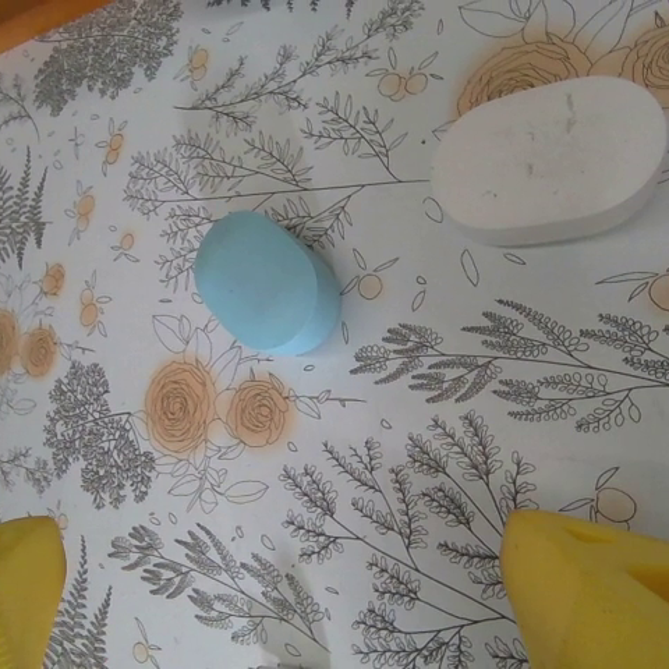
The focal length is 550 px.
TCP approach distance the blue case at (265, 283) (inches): 4.3
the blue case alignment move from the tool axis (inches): 0.2 to the left and 0.3 up
